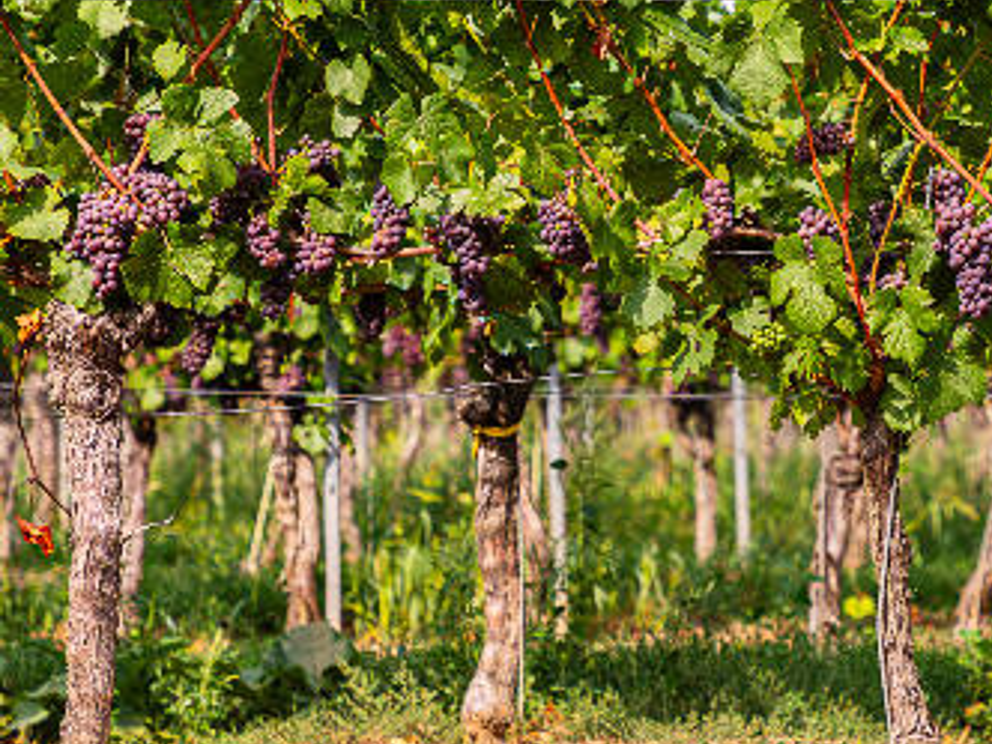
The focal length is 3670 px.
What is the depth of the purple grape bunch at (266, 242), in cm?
955.9
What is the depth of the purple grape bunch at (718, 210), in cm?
902.3
